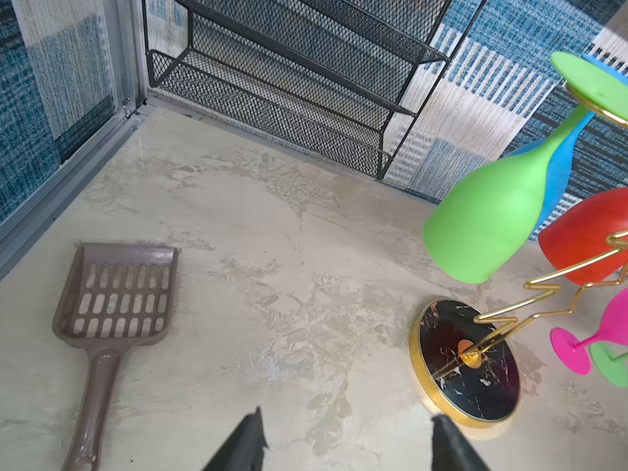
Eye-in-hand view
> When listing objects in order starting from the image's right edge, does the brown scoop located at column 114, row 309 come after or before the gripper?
after
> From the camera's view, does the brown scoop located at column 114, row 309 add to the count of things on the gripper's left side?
yes
